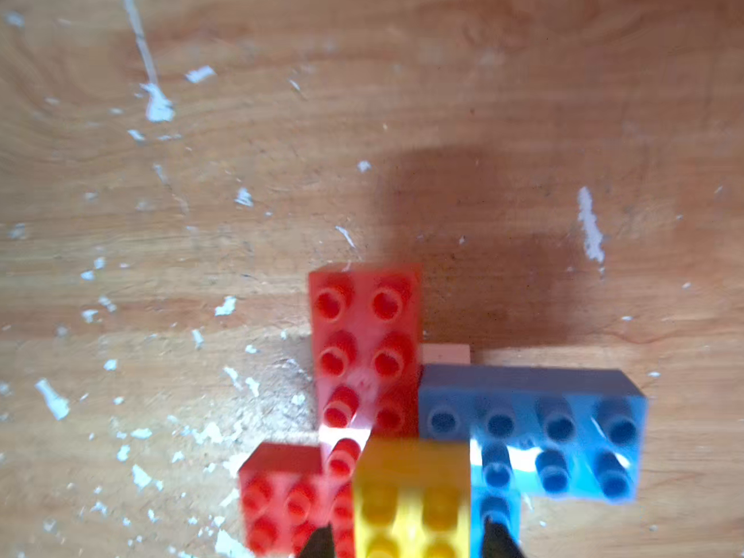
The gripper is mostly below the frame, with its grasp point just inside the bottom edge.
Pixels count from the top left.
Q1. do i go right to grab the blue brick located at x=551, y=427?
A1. yep

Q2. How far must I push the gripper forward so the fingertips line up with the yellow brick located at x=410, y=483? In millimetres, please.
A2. 8 mm

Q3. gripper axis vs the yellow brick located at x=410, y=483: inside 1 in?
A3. yep

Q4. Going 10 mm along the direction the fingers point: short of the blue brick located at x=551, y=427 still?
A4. yep

